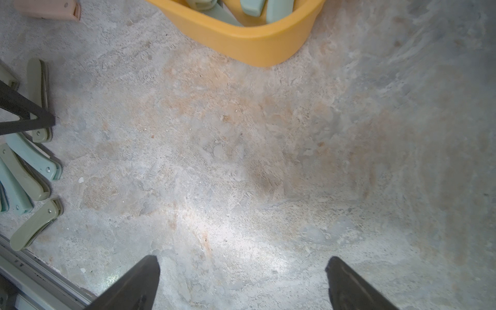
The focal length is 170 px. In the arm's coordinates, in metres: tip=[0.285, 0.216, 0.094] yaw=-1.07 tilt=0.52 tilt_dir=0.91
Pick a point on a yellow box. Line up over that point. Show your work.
Yellow box: pixel (249, 40)
Spot straight below the gripper: (260, 218)
Gap right in the image ≈ 0.000 m
Gap up in the image ≈ 0.122 m
Image right, in the arm's axes = (cos(yaw), sin(yaw)) = (cos(-1.07), sin(-1.07)) = (0.480, -0.877)
Image up, in the arm's axes = (-sin(yaw), cos(yaw)) = (0.877, 0.480)
Move = gap right × image right + gap up × image up = 0.000 × (0.480, -0.877) + 0.122 × (0.877, 0.480) = (0.107, 0.059) m
New position = tip + move = (0.285, 0.216) + (0.107, 0.059) = (0.392, 0.275) m
Distance to move = √(0.107² + 0.059²) = 0.122 m
Lined up already (within 0.02 m)? 0.122 ≥ 0.02, so no
